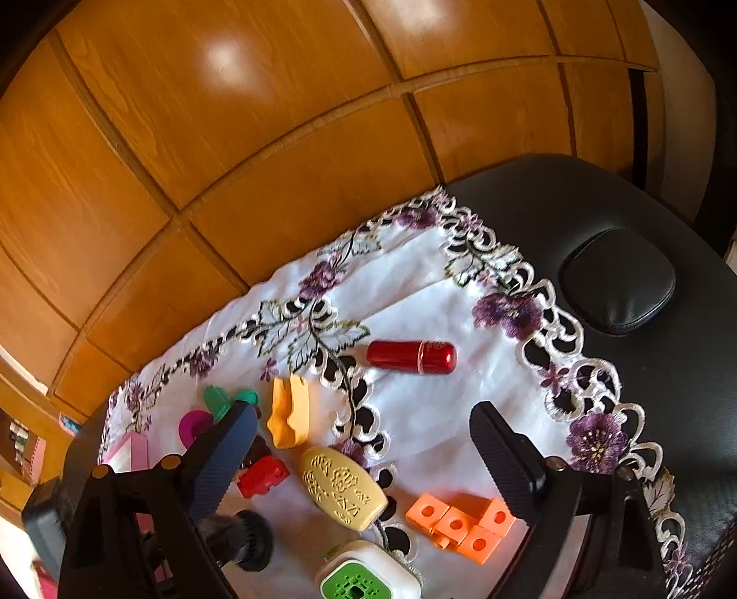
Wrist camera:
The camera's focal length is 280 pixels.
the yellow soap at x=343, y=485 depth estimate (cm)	16.5
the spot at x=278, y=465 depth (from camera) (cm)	20.5
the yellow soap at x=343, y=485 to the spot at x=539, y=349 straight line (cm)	17.4
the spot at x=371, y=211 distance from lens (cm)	43.6
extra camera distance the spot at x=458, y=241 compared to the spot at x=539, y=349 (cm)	10.5
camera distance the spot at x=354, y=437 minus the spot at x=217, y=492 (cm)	14.1
